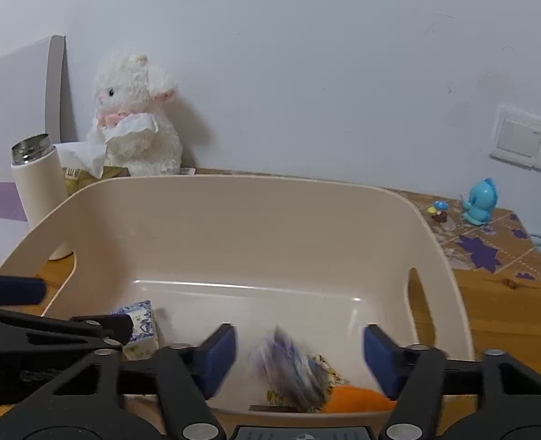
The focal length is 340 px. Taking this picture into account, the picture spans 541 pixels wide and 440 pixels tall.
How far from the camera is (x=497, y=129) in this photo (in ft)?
1.474

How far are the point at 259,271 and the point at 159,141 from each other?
298 mm

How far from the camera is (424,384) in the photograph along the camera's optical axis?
6.9 cm

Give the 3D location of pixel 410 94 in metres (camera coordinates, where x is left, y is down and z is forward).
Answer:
(-0.206, -0.195, 0.469)

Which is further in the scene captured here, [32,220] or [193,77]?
[193,77]

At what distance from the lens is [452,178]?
514 mm

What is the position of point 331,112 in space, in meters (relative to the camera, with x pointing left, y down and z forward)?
(-0.091, -0.169, 0.517)

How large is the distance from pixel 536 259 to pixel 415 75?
1.066 ft

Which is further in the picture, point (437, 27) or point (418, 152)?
point (418, 152)

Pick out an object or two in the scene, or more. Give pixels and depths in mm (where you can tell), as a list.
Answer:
- dark box (276,409)
- blue figurine (480,202): 439 mm

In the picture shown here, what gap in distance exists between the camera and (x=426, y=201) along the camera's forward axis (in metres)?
0.513

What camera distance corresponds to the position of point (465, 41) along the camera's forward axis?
40.1 cm

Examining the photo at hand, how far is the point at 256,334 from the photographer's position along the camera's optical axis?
0.295 meters

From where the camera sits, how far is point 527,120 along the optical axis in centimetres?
42.3

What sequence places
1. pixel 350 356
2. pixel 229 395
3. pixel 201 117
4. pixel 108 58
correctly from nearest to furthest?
pixel 229 395 < pixel 350 356 < pixel 108 58 < pixel 201 117

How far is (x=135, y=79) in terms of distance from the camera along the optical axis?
46.3 cm

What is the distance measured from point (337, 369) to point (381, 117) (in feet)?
1.275

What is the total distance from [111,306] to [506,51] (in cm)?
62.2
